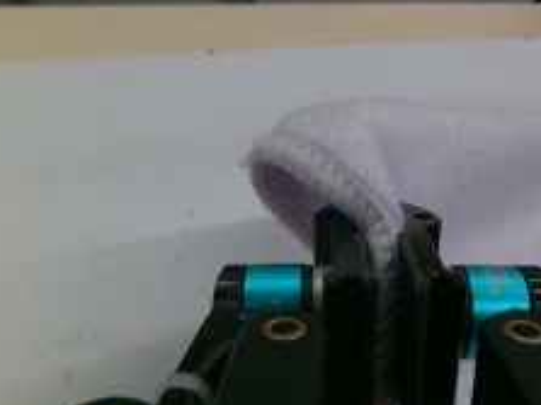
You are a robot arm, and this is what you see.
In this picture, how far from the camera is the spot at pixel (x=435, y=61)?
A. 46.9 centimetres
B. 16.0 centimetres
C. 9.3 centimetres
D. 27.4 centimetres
D. 27.4 centimetres
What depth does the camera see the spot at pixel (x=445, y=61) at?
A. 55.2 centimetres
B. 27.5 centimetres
B. 27.5 centimetres
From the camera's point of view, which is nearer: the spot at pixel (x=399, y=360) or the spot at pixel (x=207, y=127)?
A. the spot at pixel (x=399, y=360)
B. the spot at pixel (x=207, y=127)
A. the spot at pixel (x=399, y=360)
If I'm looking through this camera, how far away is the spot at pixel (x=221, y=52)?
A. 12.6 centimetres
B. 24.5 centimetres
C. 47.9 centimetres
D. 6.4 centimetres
B. 24.5 centimetres
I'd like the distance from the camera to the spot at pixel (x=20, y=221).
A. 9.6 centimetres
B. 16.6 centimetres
B. 16.6 centimetres
